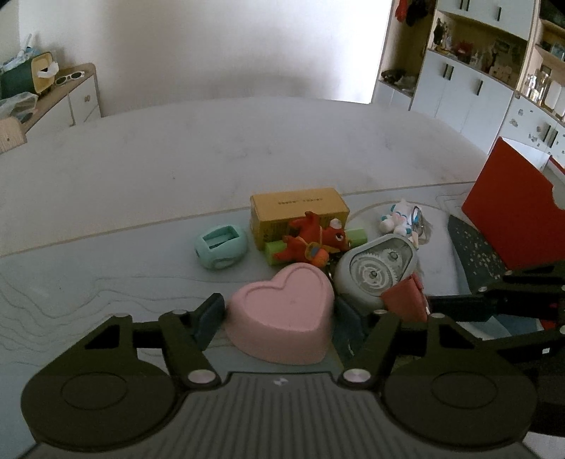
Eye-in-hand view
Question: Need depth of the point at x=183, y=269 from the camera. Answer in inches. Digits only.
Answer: 6.5

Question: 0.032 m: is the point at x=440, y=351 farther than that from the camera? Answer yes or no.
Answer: Yes

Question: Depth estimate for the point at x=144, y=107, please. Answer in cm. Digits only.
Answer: 79.6

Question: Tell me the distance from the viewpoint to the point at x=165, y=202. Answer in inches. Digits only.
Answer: 8.0

